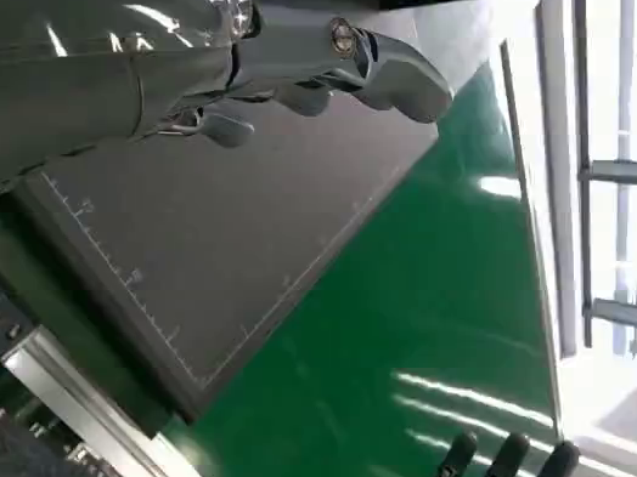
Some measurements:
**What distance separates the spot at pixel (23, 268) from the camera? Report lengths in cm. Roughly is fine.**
24 centimeters from the camera.

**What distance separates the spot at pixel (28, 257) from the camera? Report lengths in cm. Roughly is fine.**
24 centimeters from the camera.

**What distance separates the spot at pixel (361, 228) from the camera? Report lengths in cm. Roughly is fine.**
44 centimeters from the camera.

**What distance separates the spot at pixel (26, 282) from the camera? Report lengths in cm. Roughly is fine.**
24 centimeters from the camera.

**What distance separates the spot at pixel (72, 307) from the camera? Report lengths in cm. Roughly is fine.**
25 centimeters from the camera.

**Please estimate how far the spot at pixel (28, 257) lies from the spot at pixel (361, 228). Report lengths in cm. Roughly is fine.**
About 26 centimeters.

